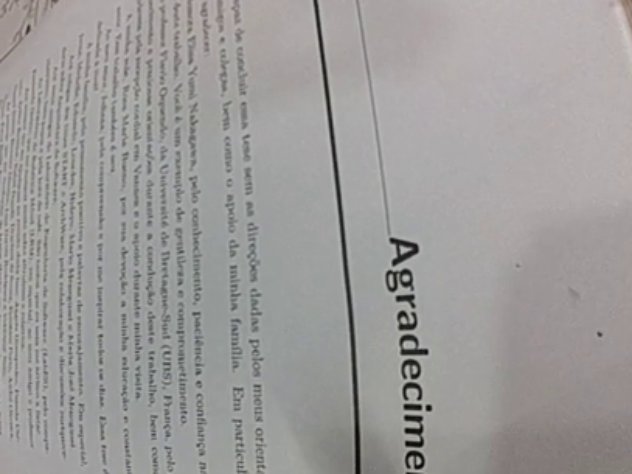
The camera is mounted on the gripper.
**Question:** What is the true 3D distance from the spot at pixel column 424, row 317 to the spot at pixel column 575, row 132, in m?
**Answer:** 0.044 meters

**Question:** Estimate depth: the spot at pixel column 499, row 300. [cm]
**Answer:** 9.1 centimeters

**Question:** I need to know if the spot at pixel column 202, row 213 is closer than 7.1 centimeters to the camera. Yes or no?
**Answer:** no

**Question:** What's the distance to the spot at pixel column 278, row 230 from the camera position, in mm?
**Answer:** 123 millimeters

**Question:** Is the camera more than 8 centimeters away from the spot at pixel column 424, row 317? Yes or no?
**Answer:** yes

